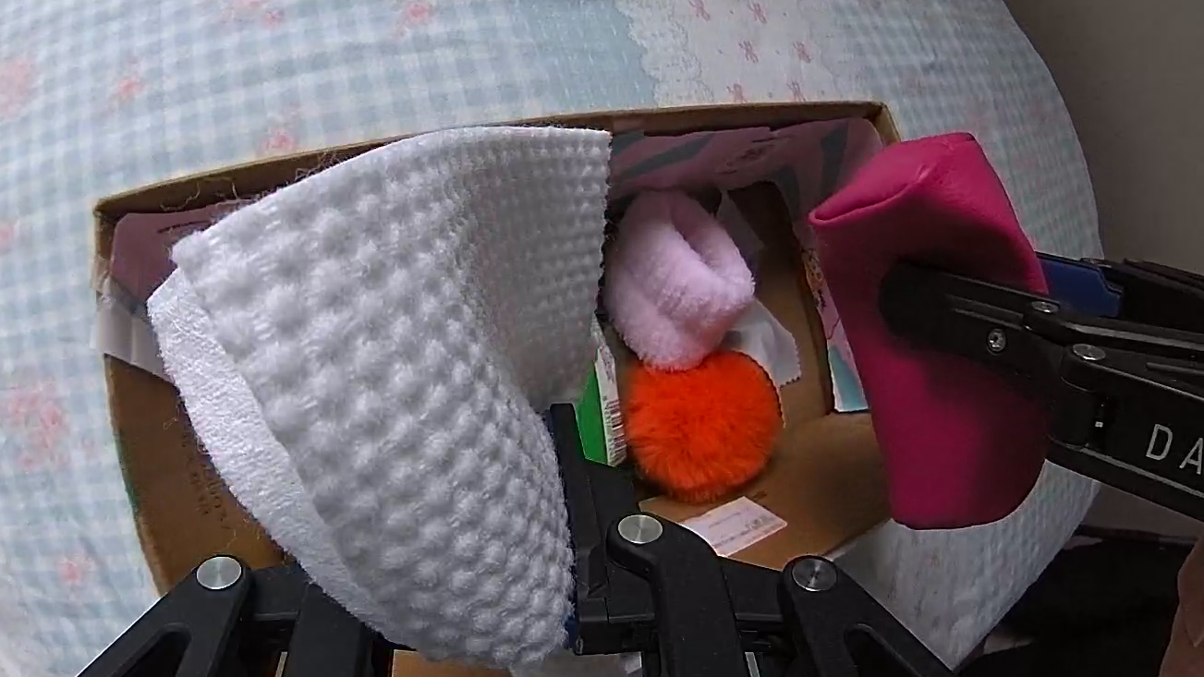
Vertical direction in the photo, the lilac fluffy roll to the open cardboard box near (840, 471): down.
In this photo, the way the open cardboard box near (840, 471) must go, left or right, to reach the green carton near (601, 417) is left.
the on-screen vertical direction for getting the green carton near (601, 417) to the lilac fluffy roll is up
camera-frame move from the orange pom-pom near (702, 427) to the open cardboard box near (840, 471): 7 cm right, 3 cm down and 1 cm back
